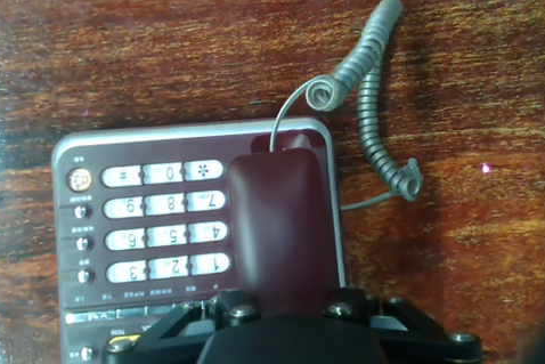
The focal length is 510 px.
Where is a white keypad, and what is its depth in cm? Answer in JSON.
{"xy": [127, 272], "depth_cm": 29.5}
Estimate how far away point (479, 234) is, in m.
0.351
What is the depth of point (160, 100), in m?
0.327
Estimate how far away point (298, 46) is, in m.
0.330
